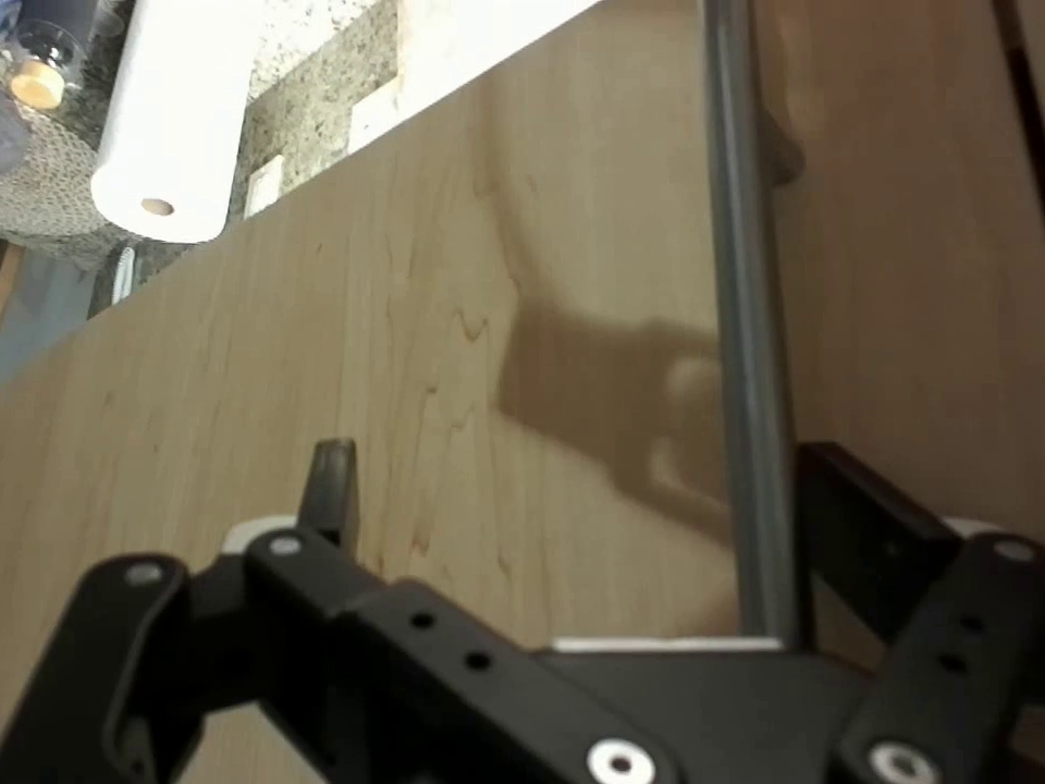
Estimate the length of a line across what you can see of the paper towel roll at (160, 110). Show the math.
Physical span ≈ 15.3 cm
Endpoints: (111, 102), (241, 125)
Apparent span = √((241 - 111)² + (125 - 102)²) = 132 px
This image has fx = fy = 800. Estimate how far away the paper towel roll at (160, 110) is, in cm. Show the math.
Depth = focal length · physical span / apparent span = 800 · 15.3 / 132 = 92.7 cm
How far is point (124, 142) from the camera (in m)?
0.919
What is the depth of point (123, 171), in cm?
91.6
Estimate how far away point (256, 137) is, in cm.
115.4
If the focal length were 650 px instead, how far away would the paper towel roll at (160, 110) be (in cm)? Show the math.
Depth = focal length · physical span / apparent span = 650 · 15.3 / 132 = 75.3 cm
